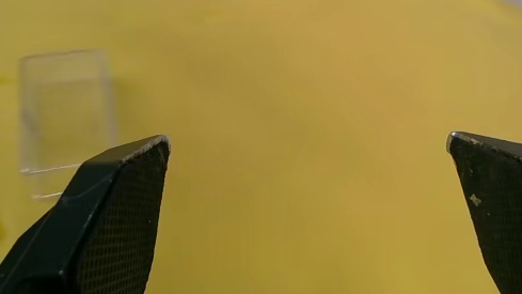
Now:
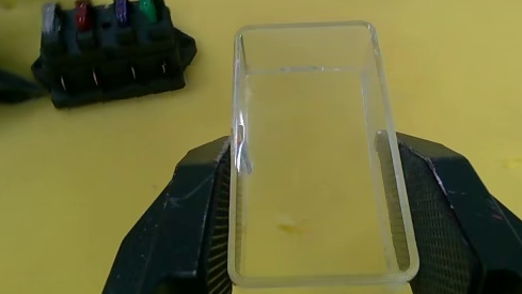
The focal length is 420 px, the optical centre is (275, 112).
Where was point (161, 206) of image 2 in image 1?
on the gripper
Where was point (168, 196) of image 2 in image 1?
on the gripper
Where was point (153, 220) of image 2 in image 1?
on the gripper
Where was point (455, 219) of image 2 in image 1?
on the gripper
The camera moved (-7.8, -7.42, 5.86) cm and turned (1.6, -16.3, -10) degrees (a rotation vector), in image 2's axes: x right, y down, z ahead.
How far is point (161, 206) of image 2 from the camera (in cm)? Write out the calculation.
In image 1: it moves with the camera, so can't triangulate
Depth ≈ 6.8 cm
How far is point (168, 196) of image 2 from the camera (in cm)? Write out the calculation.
In image 1: it moves with the camera, so can't triangulate
Depth ≈ 7.0 cm
